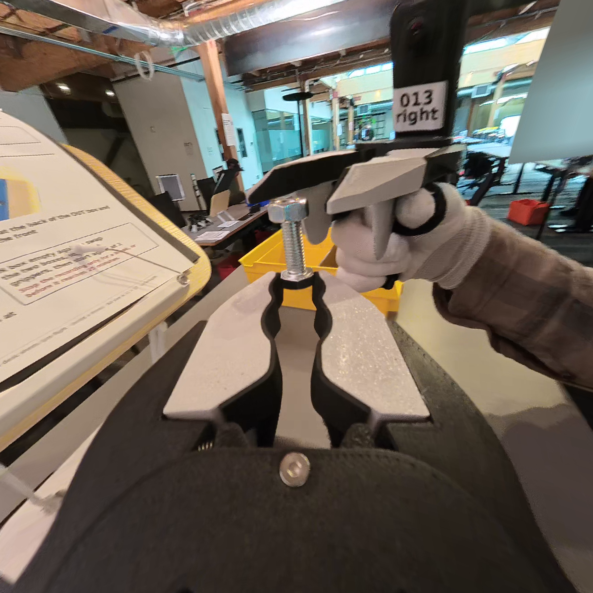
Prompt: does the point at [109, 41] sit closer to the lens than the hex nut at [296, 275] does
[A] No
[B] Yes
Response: [A] No

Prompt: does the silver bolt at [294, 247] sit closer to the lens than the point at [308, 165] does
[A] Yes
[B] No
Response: [A] Yes

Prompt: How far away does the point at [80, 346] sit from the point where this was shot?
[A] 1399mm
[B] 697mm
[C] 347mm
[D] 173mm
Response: [D] 173mm

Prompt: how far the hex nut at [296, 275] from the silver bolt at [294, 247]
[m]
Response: 0.014m

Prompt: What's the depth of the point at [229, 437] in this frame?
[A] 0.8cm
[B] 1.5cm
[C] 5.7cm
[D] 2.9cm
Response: [C] 5.7cm

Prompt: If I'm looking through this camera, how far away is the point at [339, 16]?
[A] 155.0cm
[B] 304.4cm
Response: [B] 304.4cm

